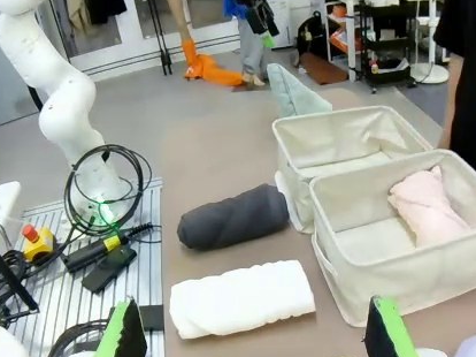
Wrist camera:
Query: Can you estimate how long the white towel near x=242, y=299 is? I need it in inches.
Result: 8.3
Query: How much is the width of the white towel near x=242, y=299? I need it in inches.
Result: 3.6
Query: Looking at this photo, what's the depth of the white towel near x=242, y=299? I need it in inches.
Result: 23.7
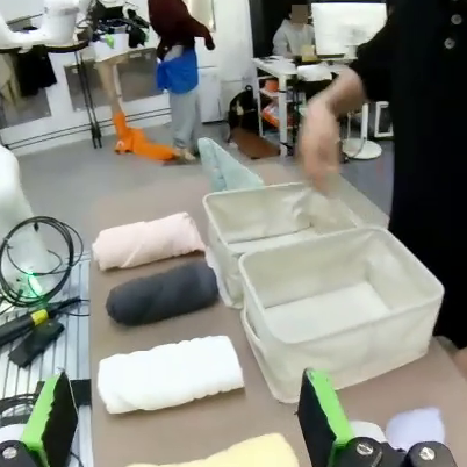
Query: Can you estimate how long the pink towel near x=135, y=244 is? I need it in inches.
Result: 9.5
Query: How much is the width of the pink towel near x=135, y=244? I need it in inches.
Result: 3.6
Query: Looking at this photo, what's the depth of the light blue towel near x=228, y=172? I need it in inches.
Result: 42.2
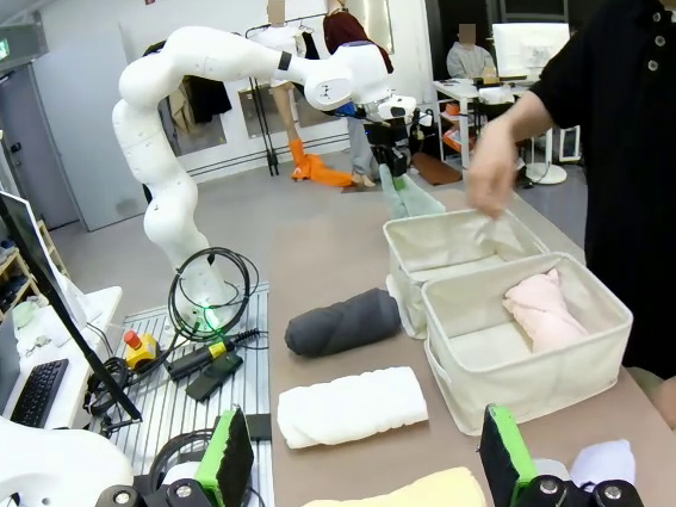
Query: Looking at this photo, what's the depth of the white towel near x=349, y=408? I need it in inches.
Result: 23.8
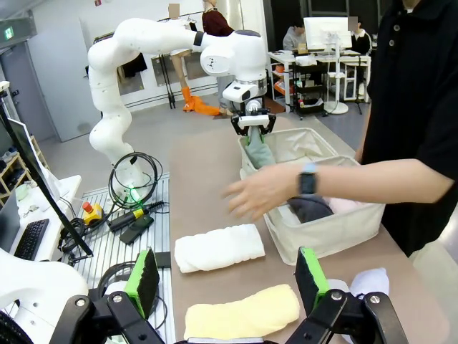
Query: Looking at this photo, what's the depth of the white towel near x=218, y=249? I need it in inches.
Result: 23.8
